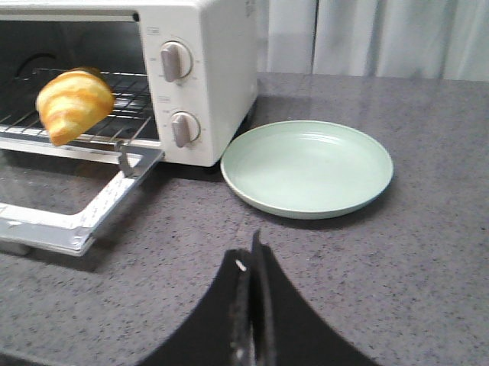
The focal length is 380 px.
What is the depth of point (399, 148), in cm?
50.3
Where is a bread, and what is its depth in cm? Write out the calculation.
Location: (75, 101)
Opposite edges: (42, 123), (105, 81)
Size in pixels = √((105 − 42)² + (123 − 81)²) = 76 px
Actual size ≈ 8.1 cm
Depth = focal length × actual size / size in pixels = 380 × 8.1 / 76 = 40.5 cm
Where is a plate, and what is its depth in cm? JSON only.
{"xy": [296, 169], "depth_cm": 46.7}
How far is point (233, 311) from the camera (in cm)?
7.9
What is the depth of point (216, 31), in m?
0.383
